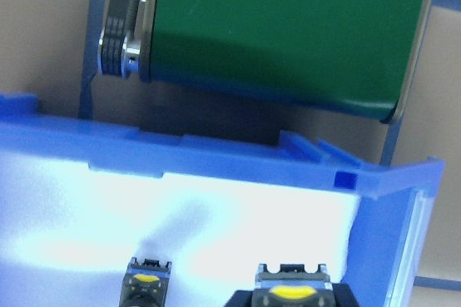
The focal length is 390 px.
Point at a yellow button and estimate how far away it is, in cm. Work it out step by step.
Position in the image: (285, 292)
Opposite edges: (272, 292), (315, 292)
Size in the image = 315 - 272 = 43 px
Actual size ≈ 1.6 cm
Depth = focal length × actual size / size in the image = 390 × 1.6 / 43 = 14.5 cm
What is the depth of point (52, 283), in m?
0.29
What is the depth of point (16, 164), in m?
0.27
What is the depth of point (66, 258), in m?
0.29
